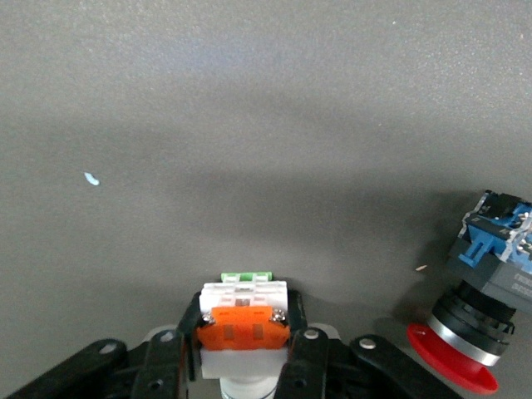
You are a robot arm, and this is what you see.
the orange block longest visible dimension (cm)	3.6
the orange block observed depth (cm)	12.4
